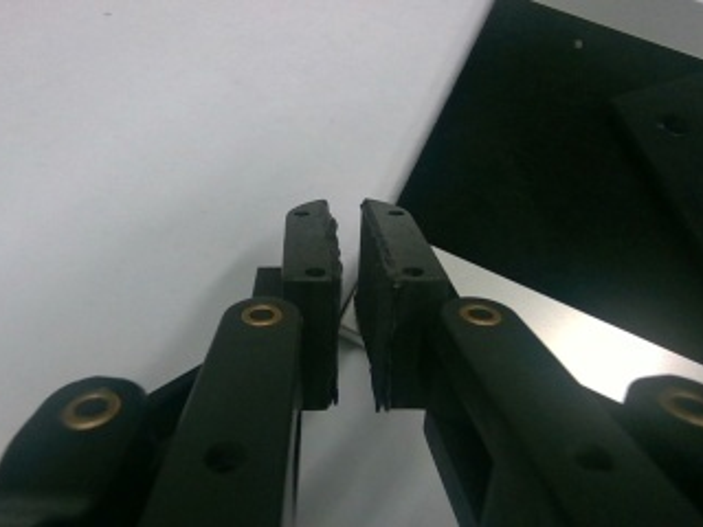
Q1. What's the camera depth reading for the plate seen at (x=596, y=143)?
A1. 13.8 centimeters

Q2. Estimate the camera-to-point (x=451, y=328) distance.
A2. 7.2 centimeters

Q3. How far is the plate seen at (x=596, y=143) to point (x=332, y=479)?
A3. 11.3 centimeters

